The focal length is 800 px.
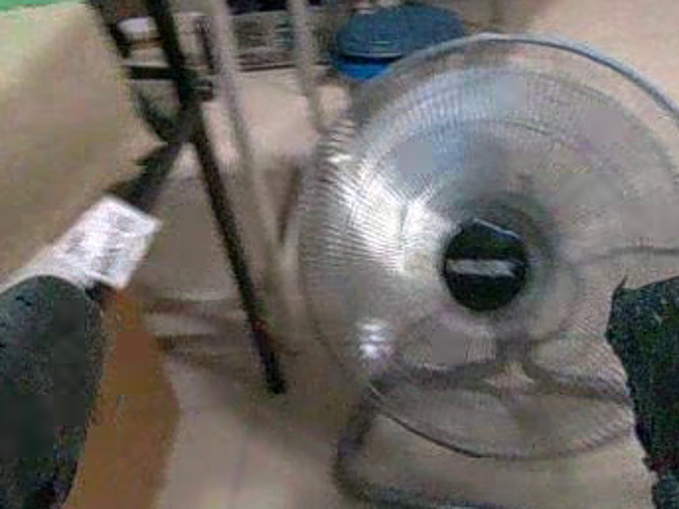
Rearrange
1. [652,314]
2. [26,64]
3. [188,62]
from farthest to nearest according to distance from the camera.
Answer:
[188,62], [26,64], [652,314]

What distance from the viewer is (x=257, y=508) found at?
3.173ft

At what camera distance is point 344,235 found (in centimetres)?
87.1

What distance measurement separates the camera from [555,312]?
2.654 ft

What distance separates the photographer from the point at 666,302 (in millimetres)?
91

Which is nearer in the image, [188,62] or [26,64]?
[26,64]

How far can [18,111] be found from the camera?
1.475 feet

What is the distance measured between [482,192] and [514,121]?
7.9 centimetres

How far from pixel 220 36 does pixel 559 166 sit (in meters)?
0.41

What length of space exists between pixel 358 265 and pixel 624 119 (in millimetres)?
304

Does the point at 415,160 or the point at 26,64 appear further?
the point at 415,160

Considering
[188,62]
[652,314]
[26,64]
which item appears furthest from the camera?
[188,62]

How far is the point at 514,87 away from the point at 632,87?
0.12m

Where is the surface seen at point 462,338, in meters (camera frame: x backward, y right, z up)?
(-0.832, 0.127, -0.087)

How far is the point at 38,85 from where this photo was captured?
467 mm

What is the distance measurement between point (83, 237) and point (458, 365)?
0.46 metres

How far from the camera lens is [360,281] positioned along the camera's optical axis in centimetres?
85.8

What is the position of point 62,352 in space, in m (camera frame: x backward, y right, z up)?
(-0.088, -0.031, -0.011)

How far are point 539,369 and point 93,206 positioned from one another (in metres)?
0.50

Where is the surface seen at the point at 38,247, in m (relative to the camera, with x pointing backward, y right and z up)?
(-0.464, -0.178, 0.004)

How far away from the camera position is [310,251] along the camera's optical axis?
2.893 ft

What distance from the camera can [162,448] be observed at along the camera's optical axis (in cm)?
104.3
